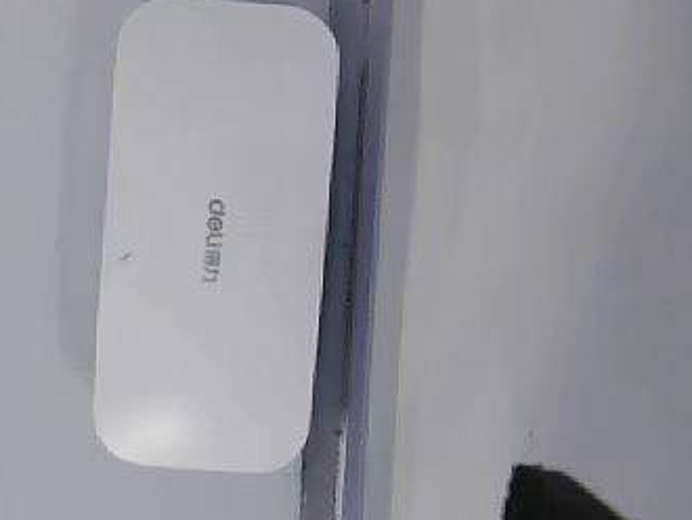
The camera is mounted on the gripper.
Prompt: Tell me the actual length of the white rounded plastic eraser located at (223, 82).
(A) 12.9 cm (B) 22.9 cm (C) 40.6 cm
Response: (A) 12.9 cm

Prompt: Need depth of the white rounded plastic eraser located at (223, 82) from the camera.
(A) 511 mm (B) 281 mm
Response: (B) 281 mm

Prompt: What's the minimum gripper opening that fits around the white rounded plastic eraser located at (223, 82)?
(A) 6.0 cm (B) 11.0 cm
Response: (A) 6.0 cm

